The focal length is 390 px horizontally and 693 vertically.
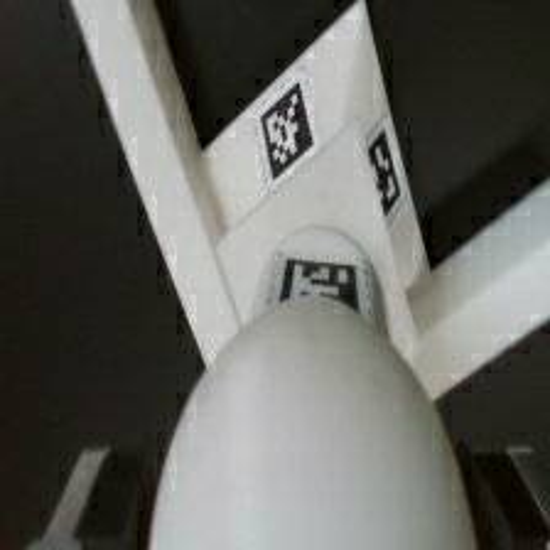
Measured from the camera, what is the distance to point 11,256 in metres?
0.211

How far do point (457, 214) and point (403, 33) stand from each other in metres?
0.057

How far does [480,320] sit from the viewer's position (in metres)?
0.170

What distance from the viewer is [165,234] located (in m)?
0.168

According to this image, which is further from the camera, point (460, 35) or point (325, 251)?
point (460, 35)

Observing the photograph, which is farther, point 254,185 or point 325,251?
point 254,185

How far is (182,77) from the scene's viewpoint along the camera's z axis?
18.7cm

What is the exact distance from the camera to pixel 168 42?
18.4 cm

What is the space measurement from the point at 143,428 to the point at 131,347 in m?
0.030

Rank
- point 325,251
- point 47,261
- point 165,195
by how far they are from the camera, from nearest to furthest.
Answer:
point 325,251 → point 165,195 → point 47,261

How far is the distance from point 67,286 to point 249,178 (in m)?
0.111

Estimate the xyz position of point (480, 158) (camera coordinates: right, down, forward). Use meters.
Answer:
(0.096, -0.030, 0.187)

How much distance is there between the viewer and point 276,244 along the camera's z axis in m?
0.134

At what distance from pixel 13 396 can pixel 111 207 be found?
9.7cm

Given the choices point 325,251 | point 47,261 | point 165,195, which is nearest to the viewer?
point 325,251

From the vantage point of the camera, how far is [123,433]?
0.231 metres

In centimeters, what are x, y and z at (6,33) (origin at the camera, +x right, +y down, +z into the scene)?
(-13.2, -6.5, 18.7)

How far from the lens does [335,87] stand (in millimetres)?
167

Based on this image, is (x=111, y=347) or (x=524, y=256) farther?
(x=111, y=347)

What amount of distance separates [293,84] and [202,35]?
46mm

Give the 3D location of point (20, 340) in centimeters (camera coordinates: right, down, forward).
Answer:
(-14.7, 2.2, 22.2)

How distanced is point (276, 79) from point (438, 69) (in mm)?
75

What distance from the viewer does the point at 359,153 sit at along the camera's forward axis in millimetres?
126
